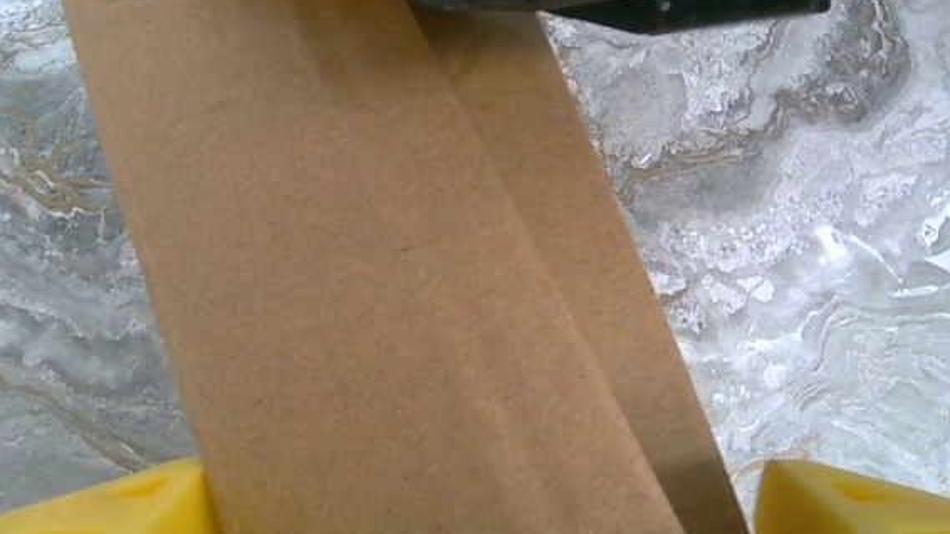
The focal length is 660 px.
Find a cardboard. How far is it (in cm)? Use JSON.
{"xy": [435, 482], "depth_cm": 7.7}
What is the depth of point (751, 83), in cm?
33.2
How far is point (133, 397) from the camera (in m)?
0.232
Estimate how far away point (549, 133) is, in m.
0.096
